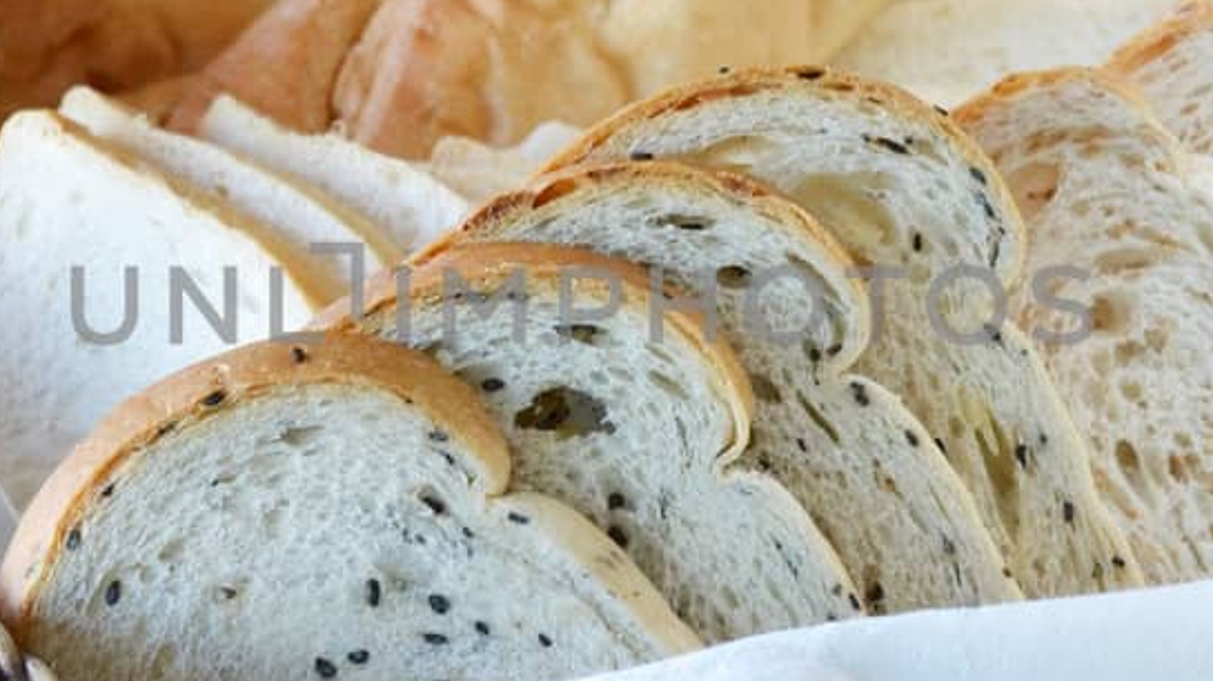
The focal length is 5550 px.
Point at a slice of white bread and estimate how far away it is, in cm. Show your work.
Location: (317, 557)
Edge pixels: (16, 541), (657, 593)
Span in the image = √((657 − 16)² + (593 − 541)²) = 643 px
Physical span ≈ 9.0 cm
Distance from the camera = focal length × physical span ÷ span in the image = 5550 × 9.0 ÷ 643 = 77.7 cm
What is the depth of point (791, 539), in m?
0.789
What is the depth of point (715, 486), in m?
0.788
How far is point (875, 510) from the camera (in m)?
0.806
